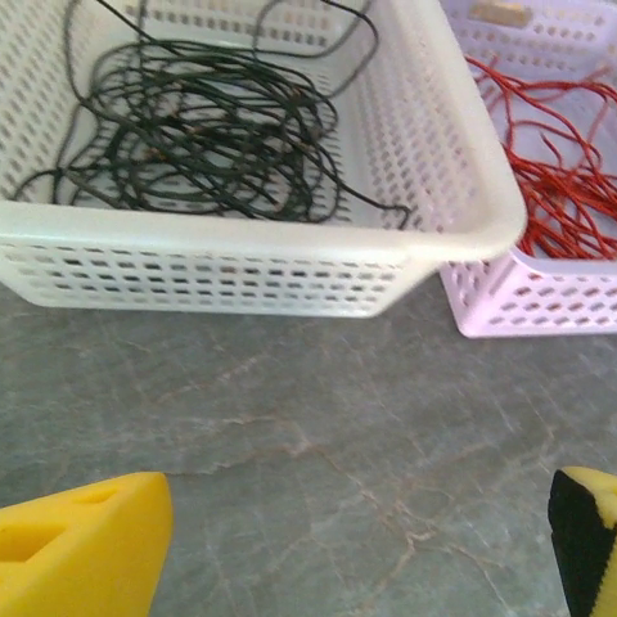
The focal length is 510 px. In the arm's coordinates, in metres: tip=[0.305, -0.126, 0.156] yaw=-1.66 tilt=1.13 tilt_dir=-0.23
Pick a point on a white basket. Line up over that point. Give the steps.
White basket: at (414, 109)
Spot straight below the gripper: (266, 605)
Error right in the image ≈ 0.055 m
Error up in the image ≈ 0.257 m
Image right, in the arm's axes = (cos(yaw), sin(yaw)) = (cos(-1.66), sin(-1.66)) = (-0.089, -0.996)
Image up, in the arm's axes = (-sin(yaw), cos(yaw)) = (0.996, -0.089)
Move = error right × image right + error up × image up = 0.055 × (-0.089, -0.996) + 0.257 × (0.996, -0.089) = (0.251, -0.078) m
New position = tip + move = (0.305, -0.126) + (0.251, -0.078) = (0.556, -0.204) m
Distance to move = √(0.251² + (-0.078)²) = 0.263 m
Lined up to begin with (within 0.02 m)? 0.263 ≥ 0.02, so no
